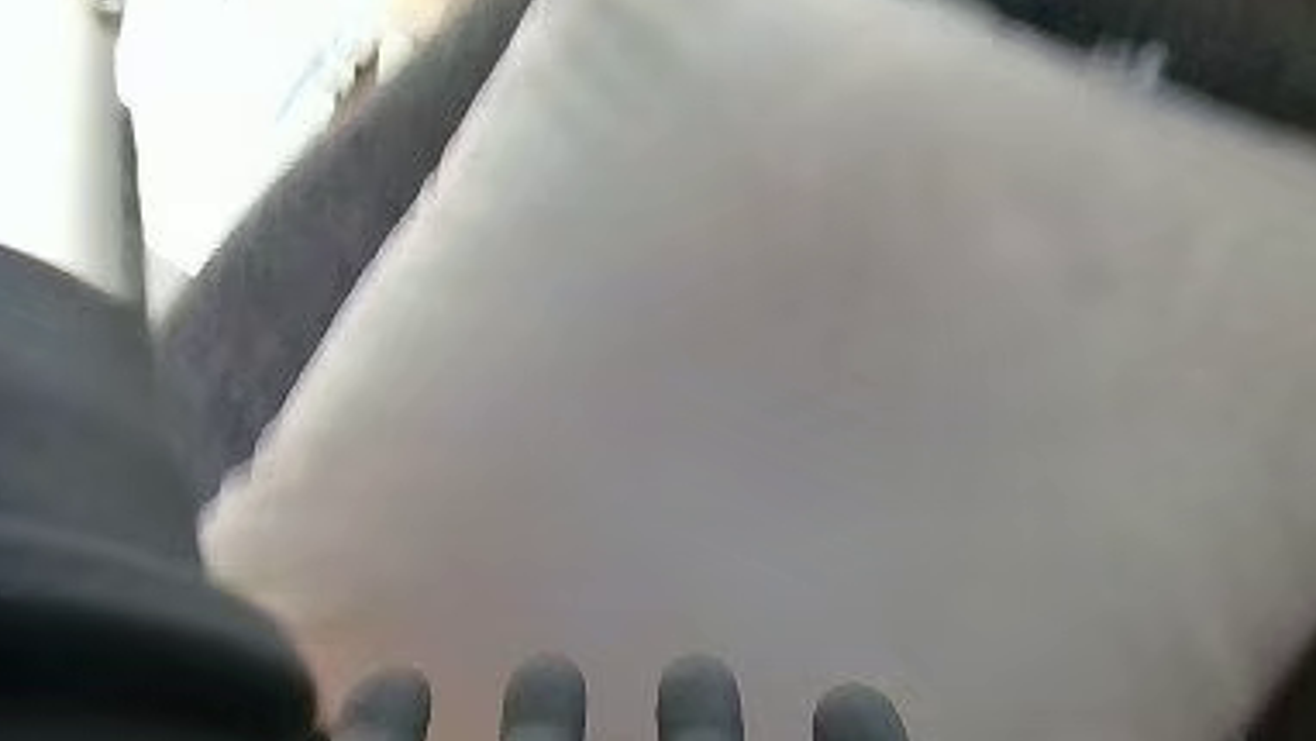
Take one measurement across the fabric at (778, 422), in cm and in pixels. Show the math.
Real size: about 33.1 cm
Edge pixels: (423, 211), (1255, 706)
Size in pixels = sqrt((1255 - 423)^2 + (706 - 211)^2) = 968 px
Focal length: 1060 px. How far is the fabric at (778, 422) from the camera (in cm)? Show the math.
Depth = focal length * real size / size in pixels = 1060 * 33.1 / 968 = 36.2 cm
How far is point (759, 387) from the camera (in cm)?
35.5
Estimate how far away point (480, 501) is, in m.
0.374
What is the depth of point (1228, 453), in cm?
33.8
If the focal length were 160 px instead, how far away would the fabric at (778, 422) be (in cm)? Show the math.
Depth = focal length * real size / size in pixels = 160 * 33.1 / 968 = 5.5 cm
